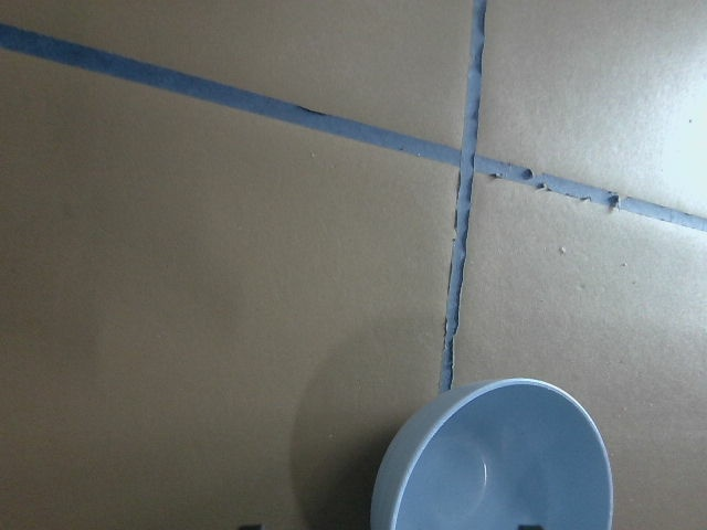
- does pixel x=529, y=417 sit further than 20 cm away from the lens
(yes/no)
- Yes
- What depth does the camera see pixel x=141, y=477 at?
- About 22.2 cm
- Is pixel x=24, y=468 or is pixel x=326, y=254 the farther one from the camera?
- Pixel x=326, y=254
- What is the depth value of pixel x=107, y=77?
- About 22.1 cm
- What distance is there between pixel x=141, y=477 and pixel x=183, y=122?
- About 15.8 cm
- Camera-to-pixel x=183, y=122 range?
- About 23.4 cm
